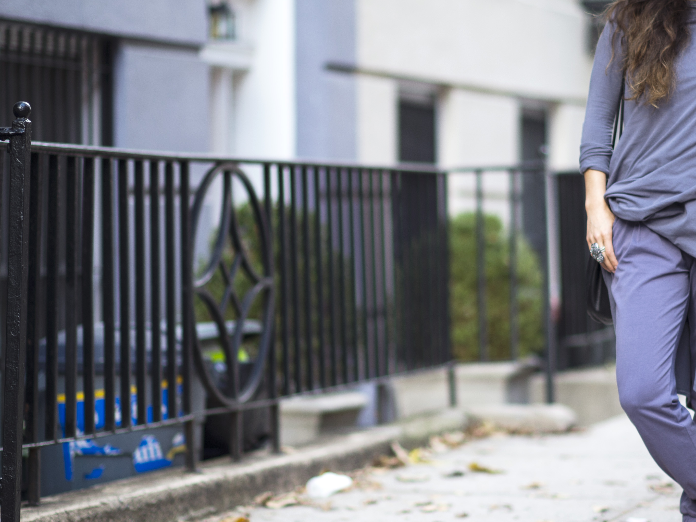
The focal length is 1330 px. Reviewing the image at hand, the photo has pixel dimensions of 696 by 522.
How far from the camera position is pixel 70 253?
4.33 meters

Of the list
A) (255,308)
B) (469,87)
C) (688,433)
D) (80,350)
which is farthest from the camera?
(469,87)

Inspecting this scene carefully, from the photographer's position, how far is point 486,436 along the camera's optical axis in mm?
6871

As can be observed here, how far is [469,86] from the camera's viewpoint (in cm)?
1008

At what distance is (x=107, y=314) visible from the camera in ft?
14.9

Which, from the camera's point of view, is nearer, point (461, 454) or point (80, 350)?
point (80, 350)

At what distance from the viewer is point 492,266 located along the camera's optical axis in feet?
26.5

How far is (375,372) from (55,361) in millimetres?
2243

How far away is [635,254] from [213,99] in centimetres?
499

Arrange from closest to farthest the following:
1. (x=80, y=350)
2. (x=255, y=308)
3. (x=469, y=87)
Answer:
(x=80, y=350), (x=255, y=308), (x=469, y=87)

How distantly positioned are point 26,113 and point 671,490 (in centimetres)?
302

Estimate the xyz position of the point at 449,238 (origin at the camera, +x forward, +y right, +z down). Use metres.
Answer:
(7.24, 0.55, -0.12)

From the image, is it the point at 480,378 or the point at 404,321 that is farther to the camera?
the point at 480,378

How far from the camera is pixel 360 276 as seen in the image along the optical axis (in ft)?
20.2

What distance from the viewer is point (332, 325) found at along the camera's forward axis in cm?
586

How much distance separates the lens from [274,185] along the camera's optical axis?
18.7 ft

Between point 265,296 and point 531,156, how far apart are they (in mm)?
6537

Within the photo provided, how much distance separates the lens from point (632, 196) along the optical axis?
12.1ft

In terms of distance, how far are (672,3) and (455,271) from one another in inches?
182

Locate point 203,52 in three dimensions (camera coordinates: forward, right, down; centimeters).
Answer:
(772, -84, -121)

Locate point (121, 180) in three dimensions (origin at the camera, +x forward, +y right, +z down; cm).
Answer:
(455, -77, -27)

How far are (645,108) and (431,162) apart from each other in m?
6.29

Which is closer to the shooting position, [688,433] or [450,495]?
[688,433]
